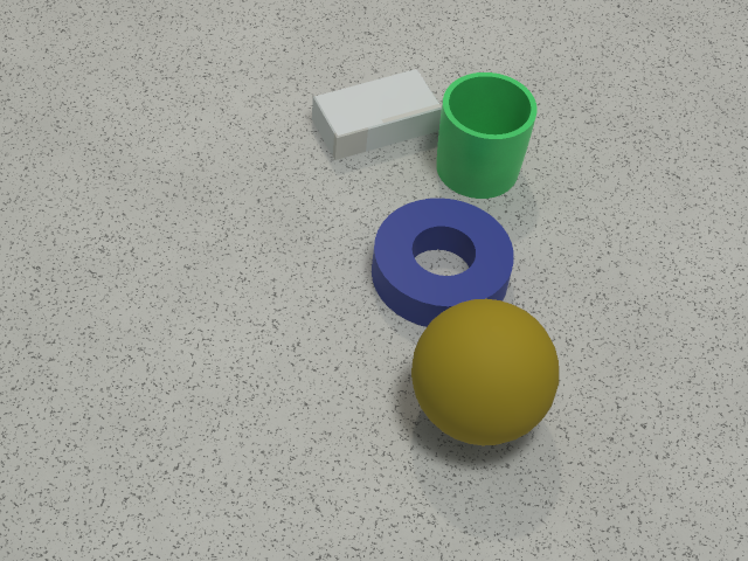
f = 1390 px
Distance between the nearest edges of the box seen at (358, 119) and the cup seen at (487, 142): 0.9 cm
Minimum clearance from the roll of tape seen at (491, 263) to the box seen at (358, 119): 5.6 cm
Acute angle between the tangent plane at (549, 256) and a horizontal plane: 0°
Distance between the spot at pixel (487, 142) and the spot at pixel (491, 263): 6.4 cm
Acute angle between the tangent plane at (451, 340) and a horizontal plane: 36°
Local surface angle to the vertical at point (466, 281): 90°
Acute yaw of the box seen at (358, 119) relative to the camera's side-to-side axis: 24°
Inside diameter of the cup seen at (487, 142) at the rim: 4.2 cm
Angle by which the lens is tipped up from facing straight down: 38°
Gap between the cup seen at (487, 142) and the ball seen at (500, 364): 10.0 cm
